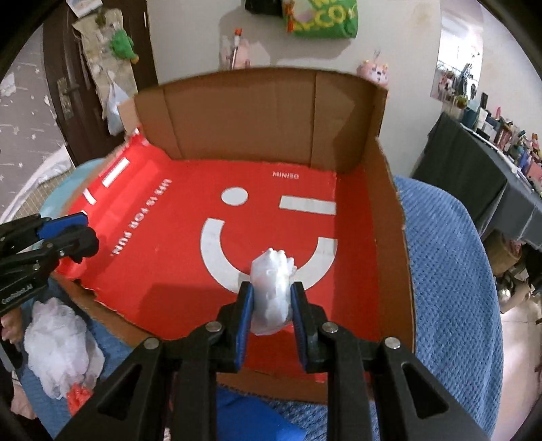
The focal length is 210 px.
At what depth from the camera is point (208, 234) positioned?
20.3 centimetres

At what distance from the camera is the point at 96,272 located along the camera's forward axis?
0.17 metres

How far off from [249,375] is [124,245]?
0.20 meters

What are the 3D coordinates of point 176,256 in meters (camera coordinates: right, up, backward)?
(-0.093, -0.020, -0.188)

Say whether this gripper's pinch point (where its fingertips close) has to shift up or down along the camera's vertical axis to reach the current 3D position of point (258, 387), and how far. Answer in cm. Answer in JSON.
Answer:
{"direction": "down", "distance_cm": 4.7}

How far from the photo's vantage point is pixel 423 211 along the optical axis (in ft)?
0.73

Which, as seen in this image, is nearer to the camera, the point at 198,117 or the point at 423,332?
the point at 423,332

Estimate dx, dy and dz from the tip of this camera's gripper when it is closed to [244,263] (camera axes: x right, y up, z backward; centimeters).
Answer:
(-2.5, 1.1, -5.4)

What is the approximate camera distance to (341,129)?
216 mm

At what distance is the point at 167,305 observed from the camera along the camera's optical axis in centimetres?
15.5

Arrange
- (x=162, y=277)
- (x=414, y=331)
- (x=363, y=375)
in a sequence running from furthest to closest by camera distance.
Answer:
(x=162, y=277) > (x=414, y=331) > (x=363, y=375)

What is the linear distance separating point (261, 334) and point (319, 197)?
6.87 inches

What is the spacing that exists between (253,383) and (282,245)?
125mm

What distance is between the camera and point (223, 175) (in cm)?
26.8

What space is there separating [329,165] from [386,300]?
7.74 inches

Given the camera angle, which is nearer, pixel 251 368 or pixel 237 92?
pixel 251 368

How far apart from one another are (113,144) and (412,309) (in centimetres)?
144.2

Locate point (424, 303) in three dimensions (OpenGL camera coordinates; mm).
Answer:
(144, -64, -149)

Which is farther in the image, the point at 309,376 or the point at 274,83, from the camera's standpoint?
the point at 274,83

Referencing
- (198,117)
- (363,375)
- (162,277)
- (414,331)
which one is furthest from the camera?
(198,117)

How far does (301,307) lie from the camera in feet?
0.29

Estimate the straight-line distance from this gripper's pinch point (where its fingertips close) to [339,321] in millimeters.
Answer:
61

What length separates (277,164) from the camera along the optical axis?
27.6 cm

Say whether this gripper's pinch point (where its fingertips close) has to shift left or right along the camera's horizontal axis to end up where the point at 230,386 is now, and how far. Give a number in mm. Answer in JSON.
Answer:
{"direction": "left", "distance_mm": 23}

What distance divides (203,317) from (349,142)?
24.6cm

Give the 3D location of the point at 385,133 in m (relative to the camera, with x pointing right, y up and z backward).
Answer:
(0.640, 0.573, -0.939)

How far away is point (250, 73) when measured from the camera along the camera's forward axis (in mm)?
185
